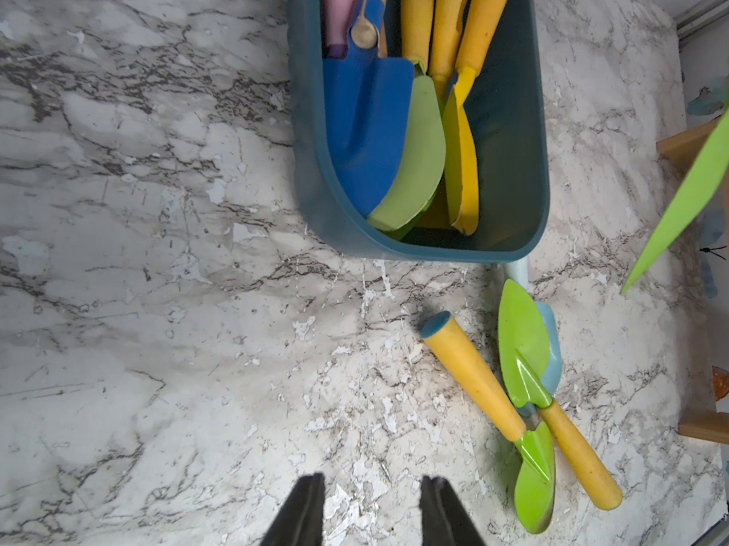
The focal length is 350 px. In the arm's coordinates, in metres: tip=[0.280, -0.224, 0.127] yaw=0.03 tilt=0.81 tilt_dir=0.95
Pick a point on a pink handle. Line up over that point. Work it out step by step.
Pink handle: pixel (336, 18)
Spot straight below the gripper: (256, 422)
Offset right in the image ≈ 0.024 m
Offset up in the image ≈ 0.210 m
Image right, in the arm's axes = (cos(yaw), sin(yaw)) = (cos(0.03), sin(0.03)) = (1.000, 0.030)
Image up, in the arm's axes = (-sin(yaw), cos(yaw)) = (-0.030, 1.000)
Move = offset right × image right + offset up × image up = 0.024 × (1.000, 0.030) + 0.210 × (-0.030, 1.000) = (0.018, 0.211) m
Target = tip + move = (0.280, -0.224) + (0.018, 0.211) = (0.298, -0.013) m
Distance to move = √(0.018² + 0.211²) = 0.212 m
Lined up before moving (within 0.02 m)? 0.212 ≥ 0.02, so no
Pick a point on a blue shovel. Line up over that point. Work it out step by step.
Blue shovel: pixel (368, 83)
Spot straight below the gripper: (256, 422)
Offset right in the image ≈ 0.039 m
Offset up in the image ≈ 0.172 m
Image right, in the arm's axes = (cos(yaw), sin(yaw)) = (cos(0.03), sin(0.03)) = (1.000, 0.030)
Image up, in the arm's axes = (-sin(yaw), cos(yaw)) = (-0.030, 1.000)
Move = offset right × image right + offset up × image up = 0.039 × (1.000, 0.030) + 0.172 × (-0.030, 1.000) = (0.034, 0.173) m
Target = tip + move = (0.280, -0.224) + (0.034, 0.173) = (0.314, -0.051) m
Distance to move = √(0.034² + 0.173²) = 0.176 m
Lined up before moving (within 0.02 m)? 0.176 ≥ 0.02, so no
